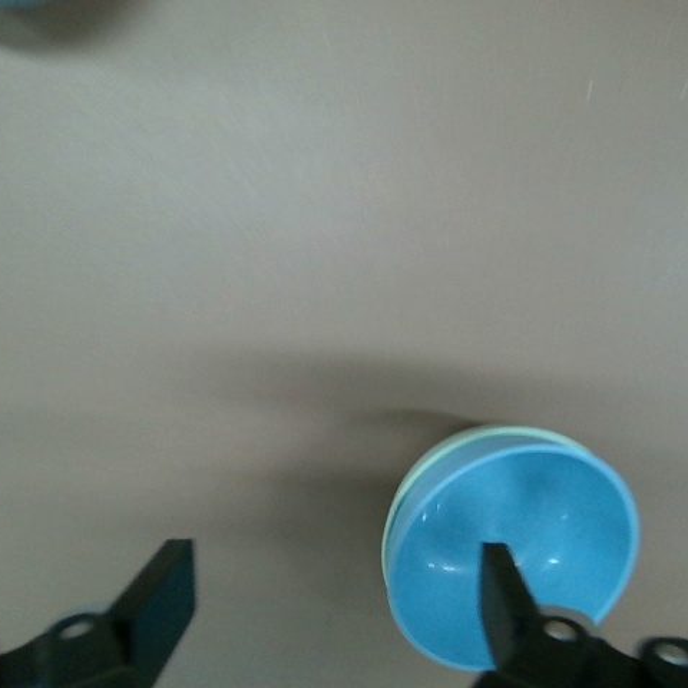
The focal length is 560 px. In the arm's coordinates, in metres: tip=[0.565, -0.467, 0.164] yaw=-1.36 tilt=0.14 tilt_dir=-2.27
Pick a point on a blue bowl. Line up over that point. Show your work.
Blue bowl: pixel (526, 488)
Where the gripper would land: (331, 402)
Error right in the picture ~ 0.113 m
Error up in the picture ~ -0.053 m
Picture right, in the arm's axes = (cos(yaw), sin(yaw)) = (cos(-1.36), sin(-1.36)) = (0.209, -0.978)
Picture up, in the arm's axes = (-sin(yaw), cos(yaw)) = (0.978, 0.209)
Move = error right * picture right + error up * picture up = 0.113 * (0.209, -0.978) + (-0.053) * (0.978, 0.209) = (-0.028, -0.122) m
Target = tip + move = (0.565, -0.467) + (-0.028, -0.122) = (0.537, -0.589) m
Distance to move = sqrt((-0.028)**2 + (-0.122)**2) = 0.125 m
Lined up before moving (within 0.02 m)? 0.125 >= 0.02, so no
